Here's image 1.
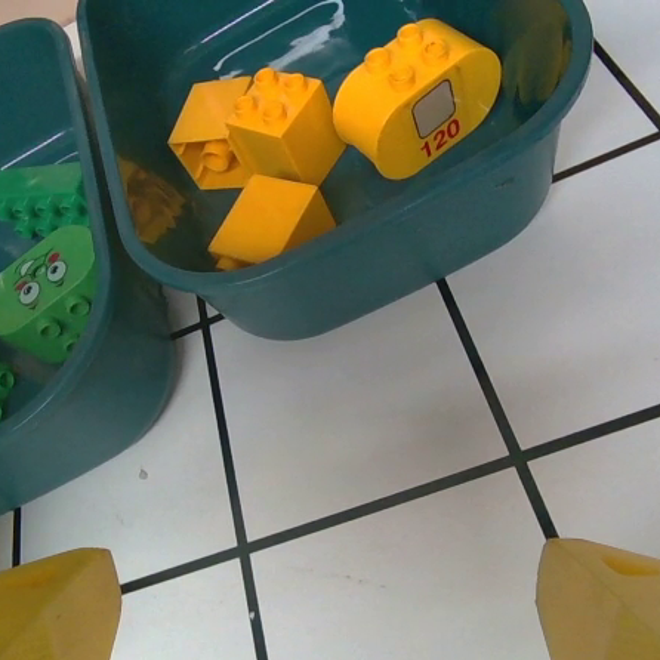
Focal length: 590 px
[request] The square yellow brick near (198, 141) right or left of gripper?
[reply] left
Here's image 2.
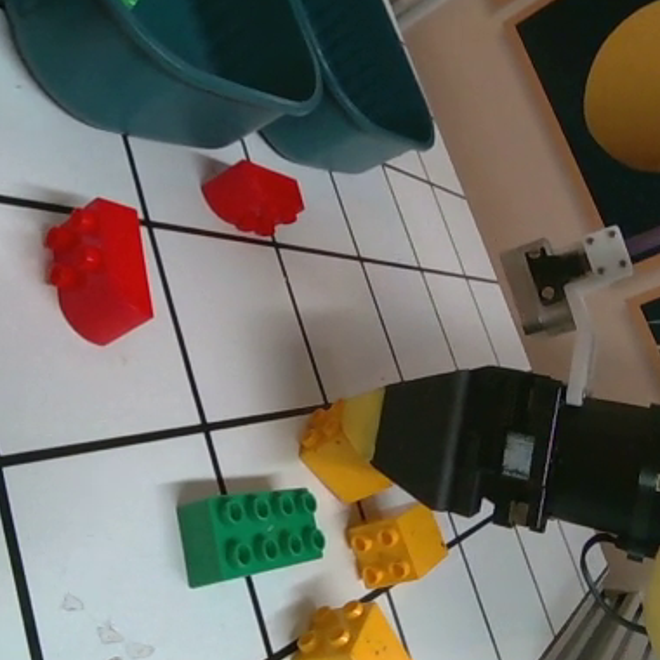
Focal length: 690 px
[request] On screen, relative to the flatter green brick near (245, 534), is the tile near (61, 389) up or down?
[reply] up
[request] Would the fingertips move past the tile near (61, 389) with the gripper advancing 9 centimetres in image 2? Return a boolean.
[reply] False
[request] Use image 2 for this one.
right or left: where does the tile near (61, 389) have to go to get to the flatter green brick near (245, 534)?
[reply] right
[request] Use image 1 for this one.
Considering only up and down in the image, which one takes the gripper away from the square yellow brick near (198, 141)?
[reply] down
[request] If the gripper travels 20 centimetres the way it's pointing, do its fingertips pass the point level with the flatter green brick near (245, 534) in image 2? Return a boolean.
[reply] True
